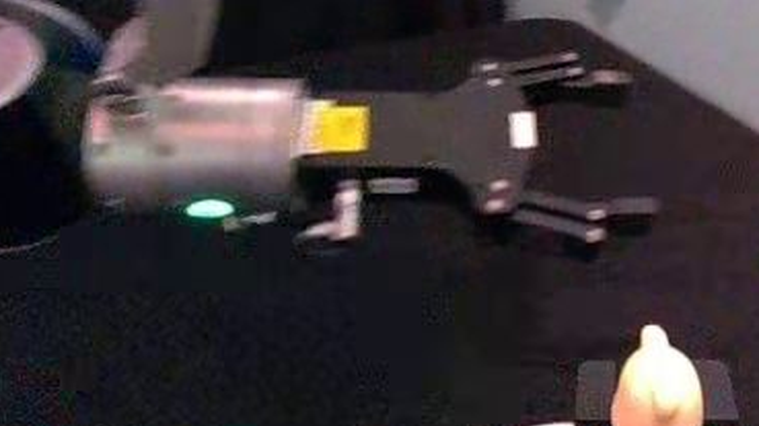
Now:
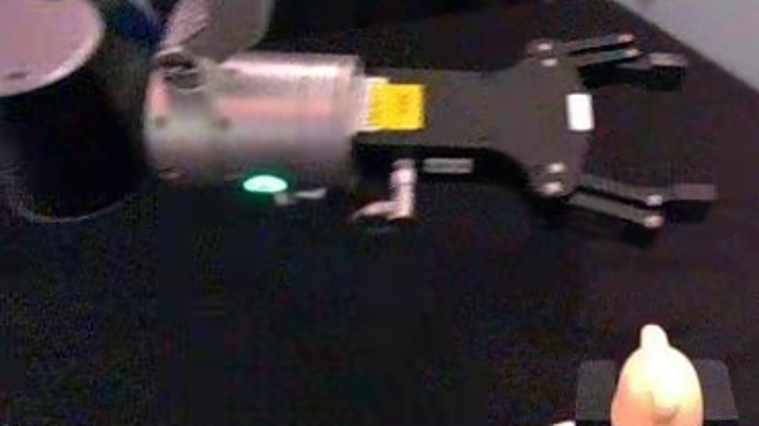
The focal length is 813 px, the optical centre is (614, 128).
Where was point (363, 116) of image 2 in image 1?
[306, 139]
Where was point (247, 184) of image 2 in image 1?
[192, 209]
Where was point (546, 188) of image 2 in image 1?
[488, 205]
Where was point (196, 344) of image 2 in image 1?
[147, 368]
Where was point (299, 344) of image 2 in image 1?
[251, 364]
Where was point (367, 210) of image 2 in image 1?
[309, 232]
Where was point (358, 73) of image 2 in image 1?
[302, 96]
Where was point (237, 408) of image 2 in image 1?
out of view
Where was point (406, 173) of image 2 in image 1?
[349, 195]
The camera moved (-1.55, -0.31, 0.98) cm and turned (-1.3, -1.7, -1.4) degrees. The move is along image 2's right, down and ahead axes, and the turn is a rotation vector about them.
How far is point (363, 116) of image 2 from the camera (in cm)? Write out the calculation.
Match in image 1: (306, 139)
Lens distortion: small
Without the rotation = (306, 139) rotated by (1.3, 1.7, 1.4) degrees = (333, 113)
Parallax in x = 333 - 363 = -30 px
Pixels from centre = 333 - 614 = -281 px
Depth = (focal length * move right - pixels from centre * move ahead) / parallax = (813 * (-1.55) - (-281) * 0.98) / (-30) = (-1260.15 - (-275.38)) / (-30) = -984.77 / (-30) = 32.8 cm
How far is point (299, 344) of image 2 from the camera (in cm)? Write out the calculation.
Match in image 1: (251, 364)
Lens distortion: small
Without the rotation = (251, 364) rotated by (1.3, 1.7, 1.4) degrees = (276, 333)
Parallax in x = 276 - 299 = -23 px
Pixels from centre = 276 - 614 = -338 px
Depth = (focal length * move right - pixels from centre * move ahead) / parallax = (813 * (-1.55) - (-338) * 0.98) / (-23) = (-1260.15 - (-331.24)) / (-23) = -928.91 / (-23) = 40.4 cm
